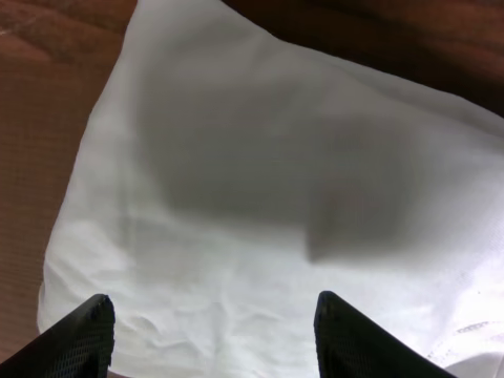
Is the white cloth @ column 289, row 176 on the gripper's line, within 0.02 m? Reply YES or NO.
NO
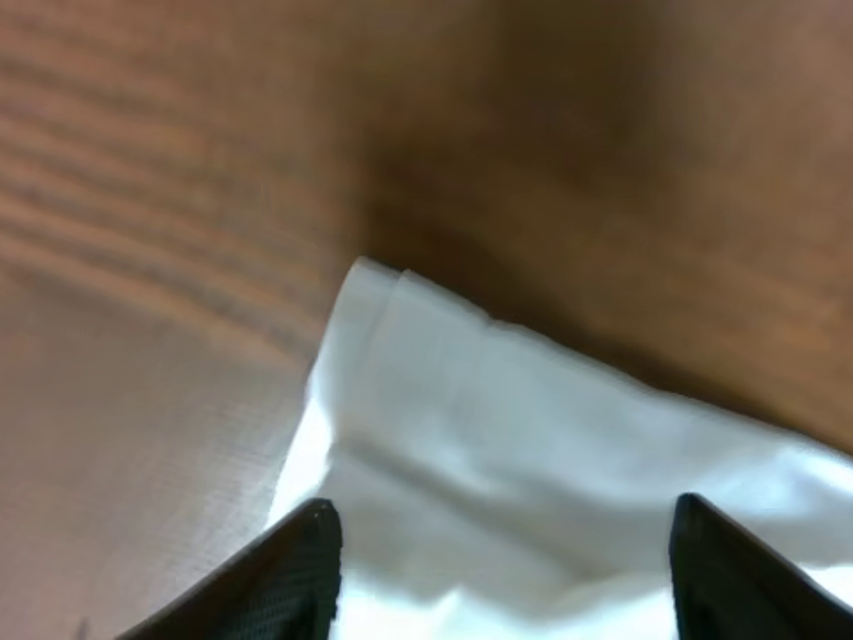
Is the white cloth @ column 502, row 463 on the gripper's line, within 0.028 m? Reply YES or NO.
NO
